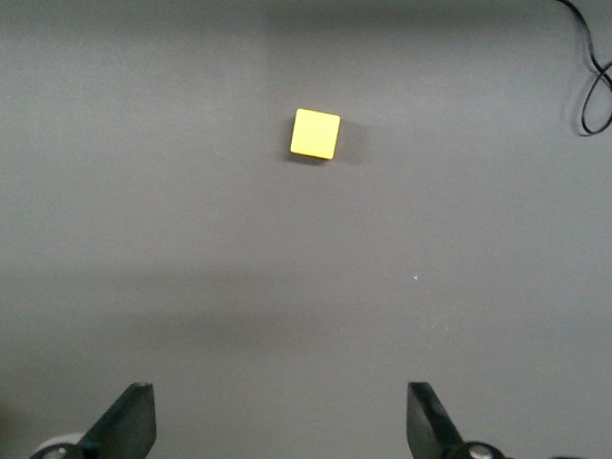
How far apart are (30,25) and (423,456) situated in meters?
0.661

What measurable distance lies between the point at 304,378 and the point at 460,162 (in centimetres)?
36.5

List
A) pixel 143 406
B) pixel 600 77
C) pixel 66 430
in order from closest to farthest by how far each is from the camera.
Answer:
pixel 143 406 < pixel 600 77 < pixel 66 430

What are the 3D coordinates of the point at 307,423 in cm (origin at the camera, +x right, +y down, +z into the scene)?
(0.2, 28.9, 62.9)

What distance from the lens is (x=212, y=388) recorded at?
2.058 ft

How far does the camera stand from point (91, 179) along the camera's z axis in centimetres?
58.1

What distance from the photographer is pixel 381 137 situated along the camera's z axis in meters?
0.551

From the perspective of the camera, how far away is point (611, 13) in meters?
0.512

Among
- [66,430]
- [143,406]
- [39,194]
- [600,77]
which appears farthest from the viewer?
[66,430]

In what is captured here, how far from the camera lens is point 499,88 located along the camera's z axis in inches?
20.95

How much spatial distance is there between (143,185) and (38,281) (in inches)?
8.61

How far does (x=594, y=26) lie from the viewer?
51.4 centimetres

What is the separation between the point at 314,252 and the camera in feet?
1.910

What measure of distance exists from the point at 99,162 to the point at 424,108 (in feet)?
1.407

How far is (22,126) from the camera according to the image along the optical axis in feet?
1.883

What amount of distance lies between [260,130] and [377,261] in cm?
23.0

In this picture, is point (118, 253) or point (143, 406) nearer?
point (143, 406)

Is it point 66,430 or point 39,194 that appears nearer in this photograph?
point 39,194

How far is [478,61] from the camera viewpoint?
0.528 meters

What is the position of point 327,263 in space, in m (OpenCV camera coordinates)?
(0.029, 0.046, 0.584)

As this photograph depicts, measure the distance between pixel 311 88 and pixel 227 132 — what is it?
0.120m

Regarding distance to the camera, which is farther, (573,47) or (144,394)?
(573,47)

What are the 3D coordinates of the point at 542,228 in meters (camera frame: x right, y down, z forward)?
(0.306, -0.001, 0.559)
